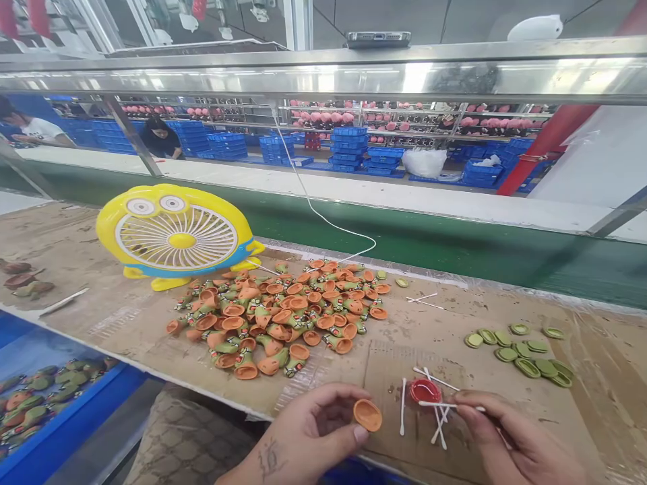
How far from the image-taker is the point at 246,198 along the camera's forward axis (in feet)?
3.16

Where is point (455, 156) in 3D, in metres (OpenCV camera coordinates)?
(2.895, -2.478, 4.503)

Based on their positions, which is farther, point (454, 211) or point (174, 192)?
point (454, 211)

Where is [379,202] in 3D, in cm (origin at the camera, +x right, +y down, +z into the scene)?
(25.1, -23.2, 92.4)

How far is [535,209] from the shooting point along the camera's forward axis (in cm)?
92.4

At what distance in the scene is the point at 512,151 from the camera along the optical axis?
310.2 cm

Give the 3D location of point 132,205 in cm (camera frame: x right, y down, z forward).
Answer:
(-30.6, -7.8, 35.4)

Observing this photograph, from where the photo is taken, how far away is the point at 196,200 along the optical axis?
1.262 ft

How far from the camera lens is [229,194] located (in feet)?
3.29

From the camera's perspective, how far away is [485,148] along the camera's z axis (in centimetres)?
481.2

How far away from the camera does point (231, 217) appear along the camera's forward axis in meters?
0.43

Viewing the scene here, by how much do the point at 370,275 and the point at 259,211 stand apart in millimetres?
563

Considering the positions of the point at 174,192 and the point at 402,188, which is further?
the point at 402,188

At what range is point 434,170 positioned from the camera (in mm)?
3350

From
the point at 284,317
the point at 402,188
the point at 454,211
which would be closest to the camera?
the point at 284,317

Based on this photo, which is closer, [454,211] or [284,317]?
[284,317]

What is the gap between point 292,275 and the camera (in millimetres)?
504

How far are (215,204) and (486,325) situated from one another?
60.2 cm

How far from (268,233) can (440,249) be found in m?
0.54

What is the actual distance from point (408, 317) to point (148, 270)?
549 millimetres

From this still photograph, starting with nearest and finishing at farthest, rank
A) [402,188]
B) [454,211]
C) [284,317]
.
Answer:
[284,317] → [454,211] → [402,188]

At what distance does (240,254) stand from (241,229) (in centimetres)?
8.0

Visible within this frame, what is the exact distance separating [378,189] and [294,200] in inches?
17.92
